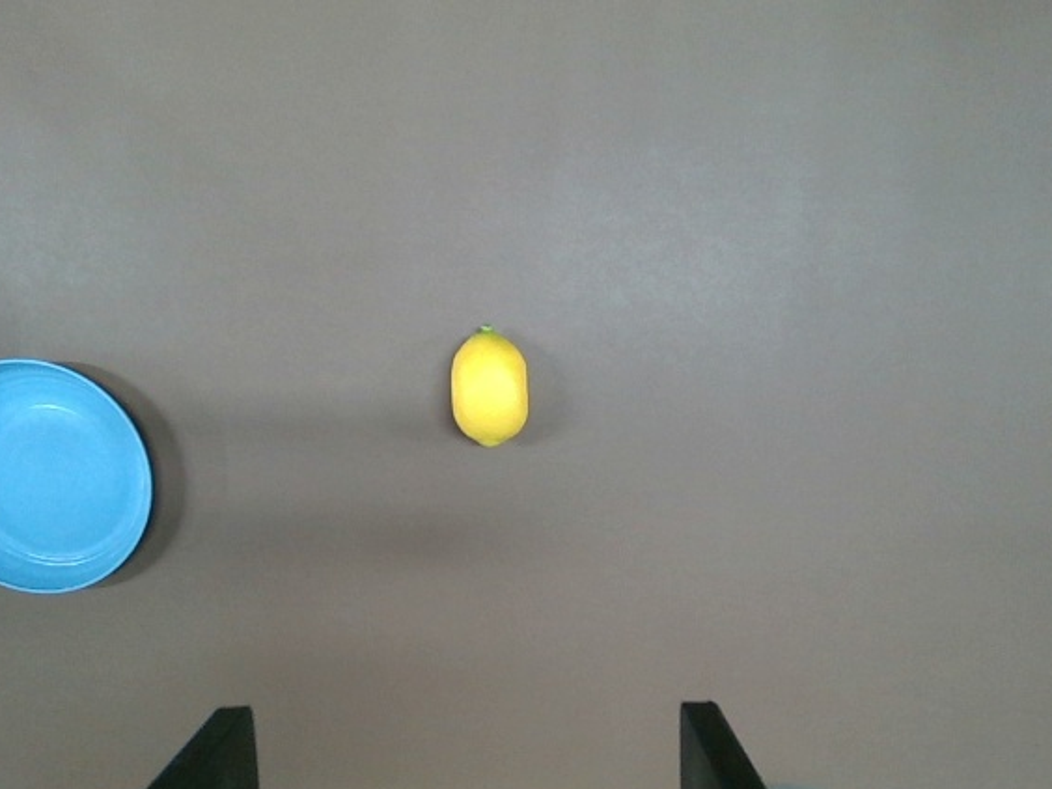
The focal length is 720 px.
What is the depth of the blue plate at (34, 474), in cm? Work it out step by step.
True size ≈ 19.8 cm
Opposite edges: (34, 360), (34, 592)
Size in pixels = 592 - 360 = 232 px
Distance = focal length · true size / size in pixels = 720 · 19.8 / 232 = 61.4 cm
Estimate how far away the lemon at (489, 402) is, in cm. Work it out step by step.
True size ≈ 9.3 cm
Opposite edges: (489, 327), (489, 446)
Size in pixels = 446 - 327 = 119 px
Distance = focal length · true size / size in pixels = 720 · 9.3 / 119 = 56.3 cm
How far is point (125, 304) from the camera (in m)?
0.59
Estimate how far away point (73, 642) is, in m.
0.65
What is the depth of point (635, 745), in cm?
64.9
